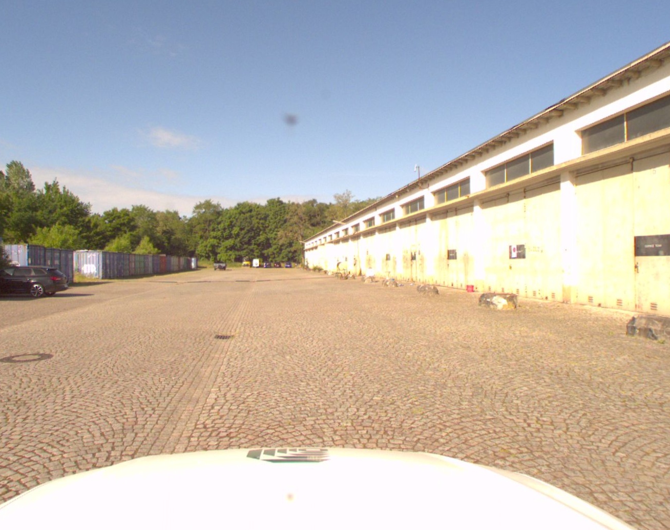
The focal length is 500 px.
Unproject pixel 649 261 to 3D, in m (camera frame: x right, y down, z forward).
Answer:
(7.07, -0.09, 12.25)

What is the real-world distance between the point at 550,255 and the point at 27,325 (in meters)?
15.2

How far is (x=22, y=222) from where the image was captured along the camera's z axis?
6927 cm

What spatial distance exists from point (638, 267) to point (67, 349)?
41.2ft

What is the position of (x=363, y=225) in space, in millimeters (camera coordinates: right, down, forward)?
(2283, -3403, 44164)

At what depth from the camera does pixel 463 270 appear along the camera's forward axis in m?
22.8

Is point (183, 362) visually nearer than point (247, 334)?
Yes

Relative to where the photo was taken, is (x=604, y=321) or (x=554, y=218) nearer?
(x=604, y=321)

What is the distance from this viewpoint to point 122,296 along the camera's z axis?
922 inches

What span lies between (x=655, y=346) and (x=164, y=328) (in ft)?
30.8

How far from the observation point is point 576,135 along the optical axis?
14.5 m

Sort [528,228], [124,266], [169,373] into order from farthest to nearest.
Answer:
[124,266] → [528,228] → [169,373]

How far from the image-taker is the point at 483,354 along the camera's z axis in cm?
781

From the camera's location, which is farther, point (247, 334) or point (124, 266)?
point (124, 266)

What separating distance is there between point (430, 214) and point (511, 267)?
8682 mm

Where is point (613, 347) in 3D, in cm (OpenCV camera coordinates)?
(422, 125, 822)

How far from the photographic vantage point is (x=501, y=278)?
19.6 metres

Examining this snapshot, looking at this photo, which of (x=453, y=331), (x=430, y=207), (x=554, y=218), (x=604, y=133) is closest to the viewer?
(x=453, y=331)

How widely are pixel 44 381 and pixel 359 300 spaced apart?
13.0 metres

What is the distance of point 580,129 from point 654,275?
15.2 ft

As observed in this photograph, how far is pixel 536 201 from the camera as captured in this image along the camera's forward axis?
16.8 meters

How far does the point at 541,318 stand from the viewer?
1210cm

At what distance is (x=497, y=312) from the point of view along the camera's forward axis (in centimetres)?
1307
